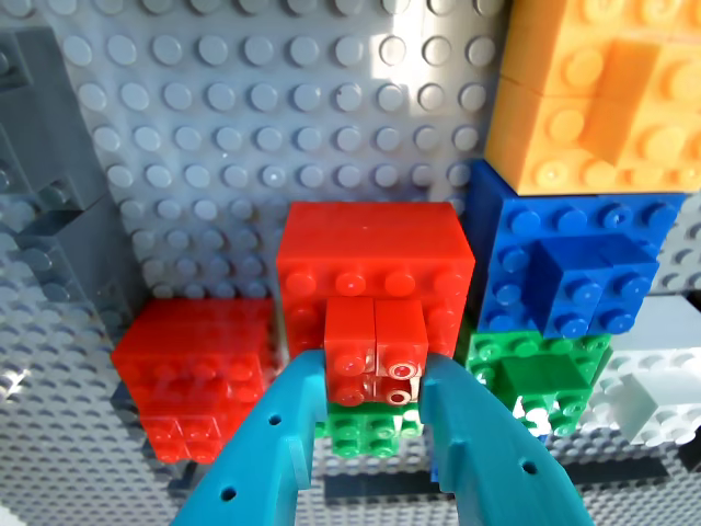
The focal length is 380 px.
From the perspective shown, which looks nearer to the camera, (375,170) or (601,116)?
(601,116)

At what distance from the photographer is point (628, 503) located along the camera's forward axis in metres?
0.176

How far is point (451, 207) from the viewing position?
73mm

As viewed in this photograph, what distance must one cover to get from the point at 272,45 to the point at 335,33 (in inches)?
0.42

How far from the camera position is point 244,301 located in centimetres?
9.1

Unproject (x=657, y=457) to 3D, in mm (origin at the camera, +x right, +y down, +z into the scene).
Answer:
(118, 78, 148)

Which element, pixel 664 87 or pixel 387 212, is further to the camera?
pixel 387 212

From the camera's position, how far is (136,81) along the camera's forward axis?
6.6cm

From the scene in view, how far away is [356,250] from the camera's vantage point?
0.197ft

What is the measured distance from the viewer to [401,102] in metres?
0.069

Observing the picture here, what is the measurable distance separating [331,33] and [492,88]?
0.098ft

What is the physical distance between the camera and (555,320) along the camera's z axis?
63 millimetres

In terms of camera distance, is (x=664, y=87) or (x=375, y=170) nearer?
(x=664, y=87)

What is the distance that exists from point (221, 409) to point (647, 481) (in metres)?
0.162

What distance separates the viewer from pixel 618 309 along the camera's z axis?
0.062 metres

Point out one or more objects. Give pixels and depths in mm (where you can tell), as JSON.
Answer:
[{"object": "larger red block", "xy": [372, 269], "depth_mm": 59}, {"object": "small red Lego brick", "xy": [375, 351]}]

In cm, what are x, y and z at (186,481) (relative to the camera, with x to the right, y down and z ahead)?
(-5.0, 6.6, 11.4)

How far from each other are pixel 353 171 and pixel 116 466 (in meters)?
0.144
